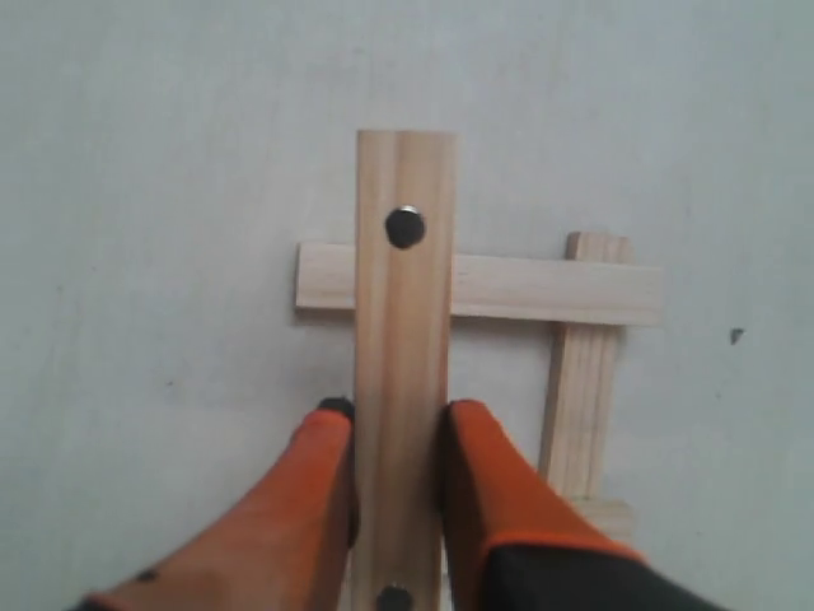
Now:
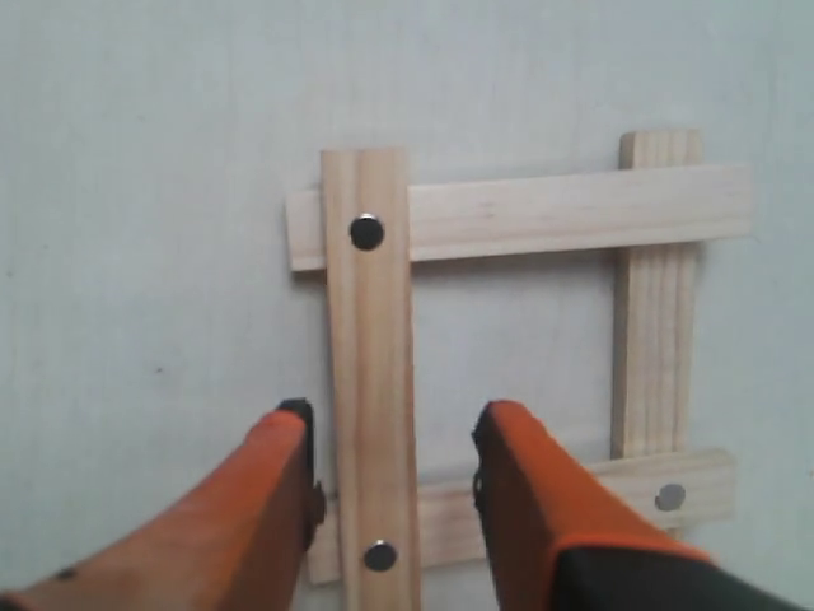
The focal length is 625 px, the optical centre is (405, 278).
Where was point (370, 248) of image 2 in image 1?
moved
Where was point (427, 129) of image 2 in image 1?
hidden
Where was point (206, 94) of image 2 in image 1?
[247, 156]
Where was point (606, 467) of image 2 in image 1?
hidden
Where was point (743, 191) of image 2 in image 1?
[658, 291]
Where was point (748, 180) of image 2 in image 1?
[662, 283]
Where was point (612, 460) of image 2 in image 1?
hidden
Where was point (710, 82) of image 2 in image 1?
[641, 202]
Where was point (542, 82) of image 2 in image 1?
[513, 184]
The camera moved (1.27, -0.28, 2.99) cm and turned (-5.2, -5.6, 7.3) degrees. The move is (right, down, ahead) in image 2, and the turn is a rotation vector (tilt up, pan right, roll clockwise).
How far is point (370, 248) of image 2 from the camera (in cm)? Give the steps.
In image 1: it moved, so can't triangulate
Depth: about 12.9 cm
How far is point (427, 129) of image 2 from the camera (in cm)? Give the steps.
In image 1: hidden, so can't triangulate
Depth: about 14.7 cm
